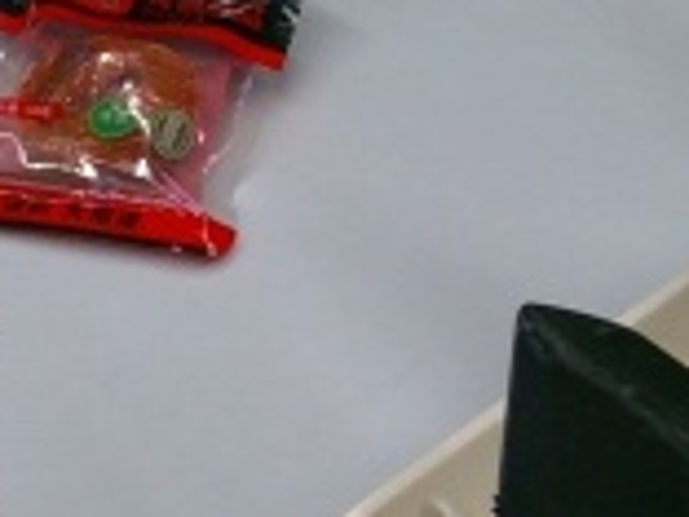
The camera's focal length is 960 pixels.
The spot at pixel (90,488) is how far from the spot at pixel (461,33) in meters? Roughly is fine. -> 0.25
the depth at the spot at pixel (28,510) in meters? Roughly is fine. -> 0.23
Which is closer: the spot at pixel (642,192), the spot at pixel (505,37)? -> spot at pixel (642,192)
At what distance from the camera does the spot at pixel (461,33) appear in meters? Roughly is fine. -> 0.40
